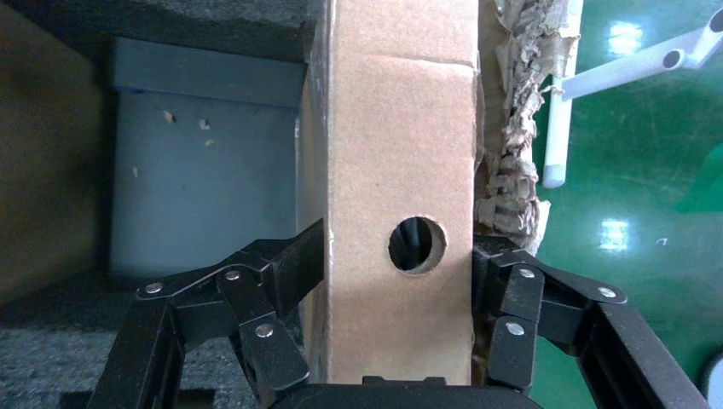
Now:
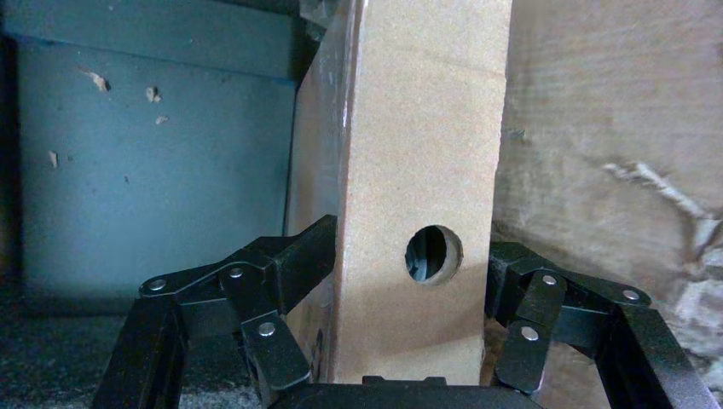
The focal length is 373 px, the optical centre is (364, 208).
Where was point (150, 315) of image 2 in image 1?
on the gripper
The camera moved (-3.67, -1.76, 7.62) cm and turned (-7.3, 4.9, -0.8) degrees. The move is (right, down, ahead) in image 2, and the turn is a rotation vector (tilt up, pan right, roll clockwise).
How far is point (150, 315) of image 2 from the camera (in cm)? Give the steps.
Same point in image 1: it moves with the camera, so can't triangulate
Depth by eye ≈ 9.0 cm
